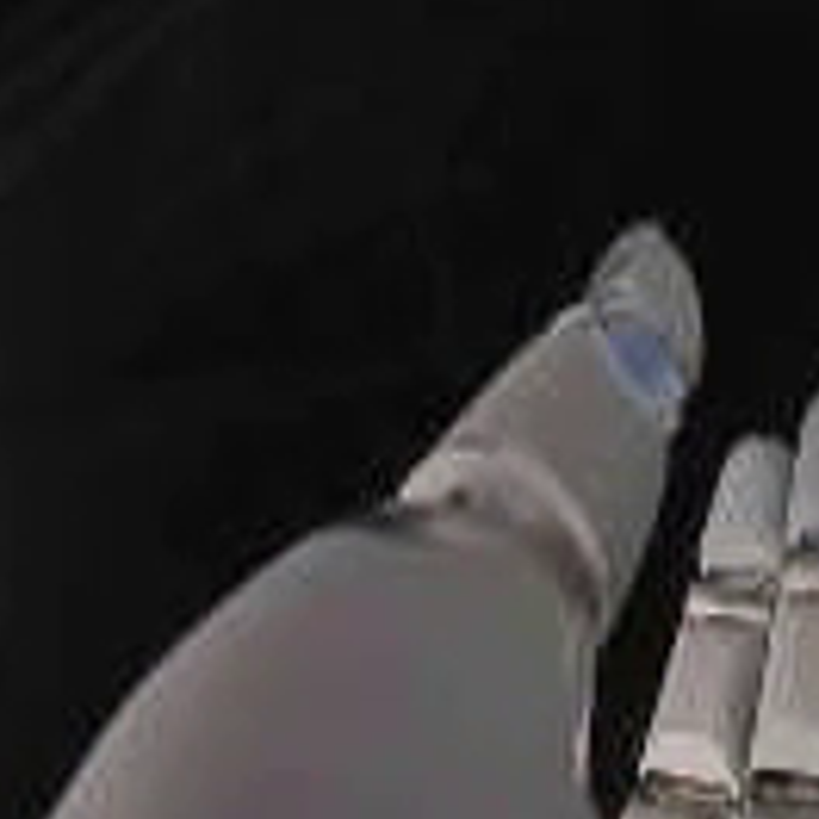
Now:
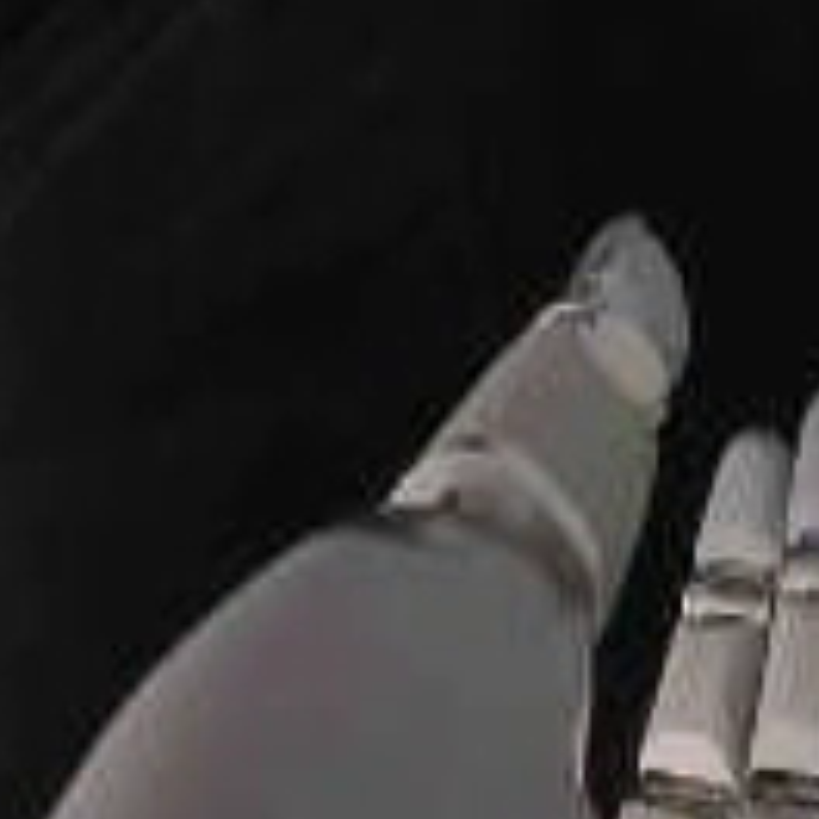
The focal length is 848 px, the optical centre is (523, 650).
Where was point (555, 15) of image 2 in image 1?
[526, 34]
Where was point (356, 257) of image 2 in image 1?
[324, 255]
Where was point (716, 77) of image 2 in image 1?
[677, 101]
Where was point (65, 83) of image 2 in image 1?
[48, 70]
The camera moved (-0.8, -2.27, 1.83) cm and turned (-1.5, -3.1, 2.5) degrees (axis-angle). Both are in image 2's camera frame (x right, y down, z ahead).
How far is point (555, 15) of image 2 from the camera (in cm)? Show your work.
Match in image 1: (526, 34)
Lens distortion: too large to triangulate
Estimated depth ≈ 66.2 cm
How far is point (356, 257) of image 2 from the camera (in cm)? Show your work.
Match in image 1: (324, 255)
Lens distortion: too large to triangulate
Estimated depth ≈ 72.6 cm
